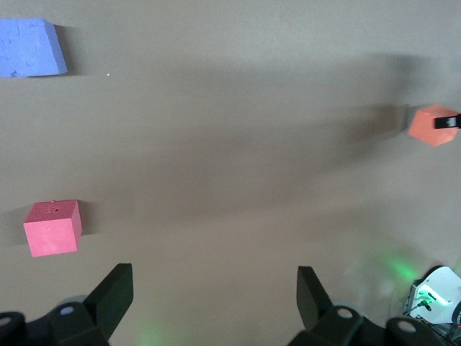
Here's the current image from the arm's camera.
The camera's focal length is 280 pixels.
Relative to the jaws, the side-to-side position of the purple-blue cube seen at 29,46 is 22.3 centimetres left.
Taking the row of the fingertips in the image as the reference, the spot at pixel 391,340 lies below it.
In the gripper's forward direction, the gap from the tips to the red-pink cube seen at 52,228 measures 23.6 centimetres.
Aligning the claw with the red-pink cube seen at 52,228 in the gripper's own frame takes 25.2 centimetres left and 3.4 centimetres down.
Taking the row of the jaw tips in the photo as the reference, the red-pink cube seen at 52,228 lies above it.
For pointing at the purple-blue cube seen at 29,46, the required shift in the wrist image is up.
